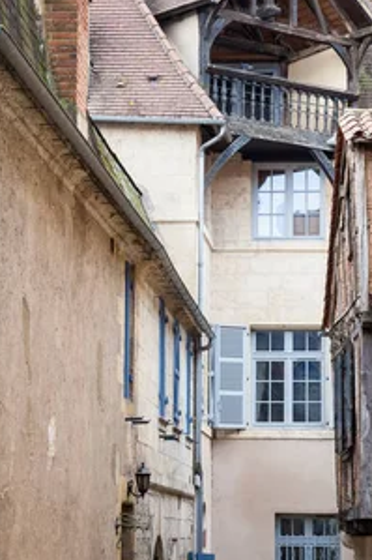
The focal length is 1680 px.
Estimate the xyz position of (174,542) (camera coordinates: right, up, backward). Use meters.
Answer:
(-0.14, -3.32, -21.26)

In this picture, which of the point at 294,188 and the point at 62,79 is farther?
the point at 294,188

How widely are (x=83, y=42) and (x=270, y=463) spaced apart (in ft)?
44.6

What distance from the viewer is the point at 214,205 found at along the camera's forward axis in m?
27.8

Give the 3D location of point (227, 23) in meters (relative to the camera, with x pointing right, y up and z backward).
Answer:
(0.65, 4.05, -26.66)

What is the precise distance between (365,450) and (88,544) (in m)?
5.24

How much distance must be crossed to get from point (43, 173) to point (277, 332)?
53.2 feet

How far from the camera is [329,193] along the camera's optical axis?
91.3 ft

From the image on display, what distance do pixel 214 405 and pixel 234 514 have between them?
1782 millimetres

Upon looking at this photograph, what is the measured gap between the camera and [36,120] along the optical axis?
11.1 m

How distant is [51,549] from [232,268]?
1571 centimetres

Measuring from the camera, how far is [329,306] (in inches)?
911

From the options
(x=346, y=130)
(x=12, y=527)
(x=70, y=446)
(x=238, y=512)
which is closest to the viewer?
(x=12, y=527)

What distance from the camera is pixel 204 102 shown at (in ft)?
82.6

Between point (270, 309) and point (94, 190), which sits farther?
point (270, 309)

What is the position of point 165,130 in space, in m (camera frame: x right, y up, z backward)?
(-0.31, 2.24, -25.30)

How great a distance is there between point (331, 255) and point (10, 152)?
1179 cm

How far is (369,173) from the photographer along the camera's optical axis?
1851cm

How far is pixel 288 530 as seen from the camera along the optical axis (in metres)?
27.2

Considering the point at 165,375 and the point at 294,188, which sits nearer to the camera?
the point at 165,375

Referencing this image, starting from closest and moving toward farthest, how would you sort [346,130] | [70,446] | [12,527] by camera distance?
[12,527]
[70,446]
[346,130]

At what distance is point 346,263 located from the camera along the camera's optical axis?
20336 millimetres

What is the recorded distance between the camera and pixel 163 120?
2507cm
